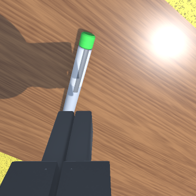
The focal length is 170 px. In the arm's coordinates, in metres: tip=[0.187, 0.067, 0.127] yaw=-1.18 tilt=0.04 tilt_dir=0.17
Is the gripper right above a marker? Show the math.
Marker: at (79, 70)
Going straight down, the gripper lands at: (82, 87)
Offset right in the picture ≈ 0.000 m
Offset up in the picture ≈ 0.024 m
Picture right, in the arm's axes = (cos(yaw), sin(yaw)) = (cos(-1.18), sin(-1.18)) = (0.381, -0.925)
Picture up, in the arm's axes = (-sin(yaw), cos(yaw)) = (0.925, 0.381)
Move = offset right × picture right + offset up × picture up = 0.000 × (0.381, -0.925) + 0.024 × (0.925, 0.381) = (0.022, 0.009) m
New position = tip + move = (0.187, 0.067) + (0.022, 0.009) = (0.209, 0.076) m
Length of the move = √(0.022² + 0.009²) = 0.024 m
Lined up (within 0.02 m)? 0.024 ≥ 0.02, so no
